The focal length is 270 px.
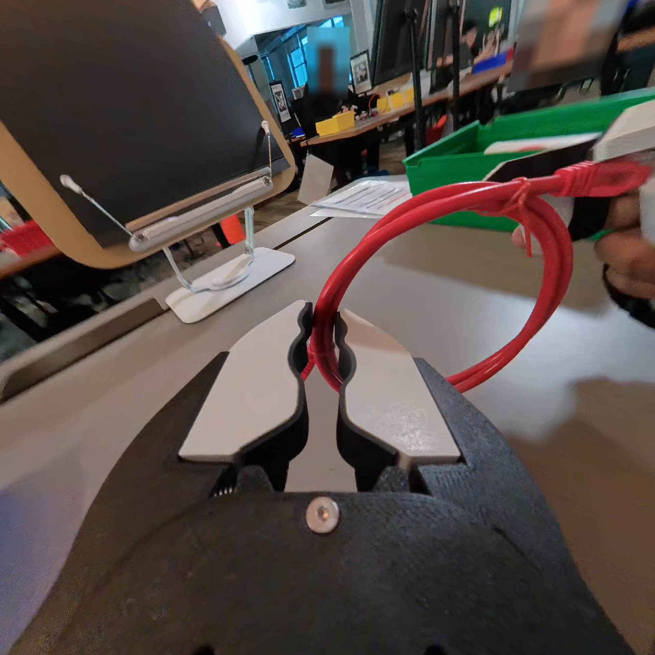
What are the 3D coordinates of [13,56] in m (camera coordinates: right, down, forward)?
(-0.344, -0.297, 0.301)

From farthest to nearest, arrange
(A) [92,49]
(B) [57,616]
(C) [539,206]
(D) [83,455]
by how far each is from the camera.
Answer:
(A) [92,49] → (D) [83,455] → (C) [539,206] → (B) [57,616]

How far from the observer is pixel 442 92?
8.307 ft

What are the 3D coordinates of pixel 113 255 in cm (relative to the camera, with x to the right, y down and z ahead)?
(-26.1, -8.7, 33.5)

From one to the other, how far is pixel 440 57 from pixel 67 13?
1311mm

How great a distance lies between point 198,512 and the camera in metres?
0.050

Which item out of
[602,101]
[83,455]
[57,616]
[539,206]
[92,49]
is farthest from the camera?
[602,101]

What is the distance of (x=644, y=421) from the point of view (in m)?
0.172

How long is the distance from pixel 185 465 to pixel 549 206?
0.153 meters

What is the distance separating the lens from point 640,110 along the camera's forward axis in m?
0.099

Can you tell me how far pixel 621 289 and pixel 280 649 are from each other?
0.820 feet

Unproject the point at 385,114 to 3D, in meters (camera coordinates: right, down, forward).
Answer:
(0.493, -1.818, 2.341)

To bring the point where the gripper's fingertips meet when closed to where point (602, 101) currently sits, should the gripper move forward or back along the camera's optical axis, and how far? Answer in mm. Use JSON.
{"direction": "forward", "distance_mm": 237}

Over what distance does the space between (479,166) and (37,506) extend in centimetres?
59.5

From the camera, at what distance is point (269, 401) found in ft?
0.253

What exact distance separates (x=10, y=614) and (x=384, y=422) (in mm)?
302

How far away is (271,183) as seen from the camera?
0.412 metres

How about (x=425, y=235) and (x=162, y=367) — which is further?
(x=425, y=235)

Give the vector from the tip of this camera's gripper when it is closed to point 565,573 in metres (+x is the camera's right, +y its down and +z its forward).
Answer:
(0.041, 0.051, -0.098)

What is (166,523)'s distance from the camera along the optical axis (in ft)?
0.160

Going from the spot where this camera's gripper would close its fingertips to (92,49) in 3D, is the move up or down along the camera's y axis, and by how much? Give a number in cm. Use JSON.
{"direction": "up", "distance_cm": 32.7}

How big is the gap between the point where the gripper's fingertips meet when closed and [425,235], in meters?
0.370

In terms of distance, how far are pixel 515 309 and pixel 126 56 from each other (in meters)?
0.551

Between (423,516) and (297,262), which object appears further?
(297,262)

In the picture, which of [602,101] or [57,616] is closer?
[57,616]

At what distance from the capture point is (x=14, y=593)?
7.58 inches

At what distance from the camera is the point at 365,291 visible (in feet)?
1.212
